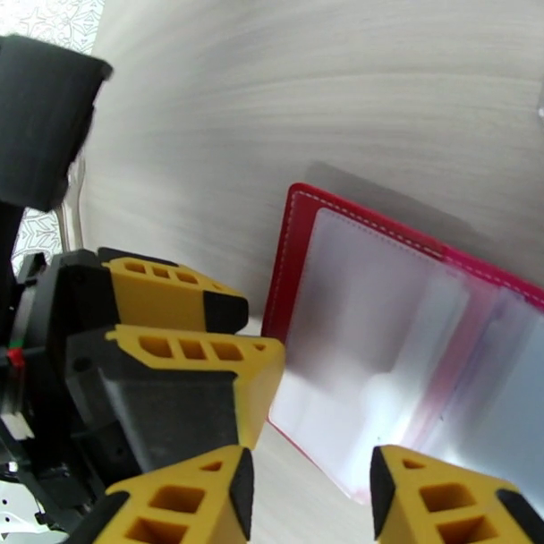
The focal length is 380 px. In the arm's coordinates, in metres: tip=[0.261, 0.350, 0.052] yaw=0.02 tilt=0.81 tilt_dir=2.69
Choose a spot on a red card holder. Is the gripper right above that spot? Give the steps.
Red card holder: at (420, 348)
Spot straight below the gripper: (393, 419)
Offset right in the picture ≈ 0.007 m
Offset up in the picture ≈ 0.025 m
Picture right, in the arm's axes = (cos(yaw), sin(yaw)) = (cos(0.02), sin(0.02)) = (1.000, 0.020)
Picture up, in the arm's axes = (-sin(yaw), cos(yaw)) = (-0.020, 1.000)
Move = offset right × picture right + offset up × picture up = 0.007 × (1.000, 0.020) + 0.025 × (-0.020, 1.000) = (0.007, 0.025) m
New position = tip + move = (0.261, 0.350) + (0.007, 0.025) = (0.268, 0.375) m
Distance to move = √(0.007² + 0.025²) = 0.026 m
Lined up (within 0.02 m)? 0.026 ≥ 0.02, so no
